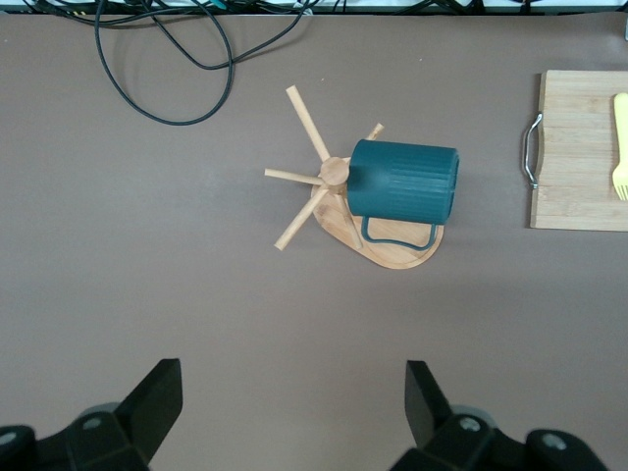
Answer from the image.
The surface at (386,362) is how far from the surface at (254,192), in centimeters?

Somewhere around 35.3 cm.

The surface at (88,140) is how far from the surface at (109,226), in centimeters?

Somewhere around 14.4 cm.

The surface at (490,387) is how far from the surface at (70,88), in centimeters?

Somewhere around 84.7 cm.

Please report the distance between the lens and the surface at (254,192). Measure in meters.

Somewhere near 0.617 m.

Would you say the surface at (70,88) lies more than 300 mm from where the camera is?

Yep

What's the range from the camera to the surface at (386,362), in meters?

I'd say 0.628 m.

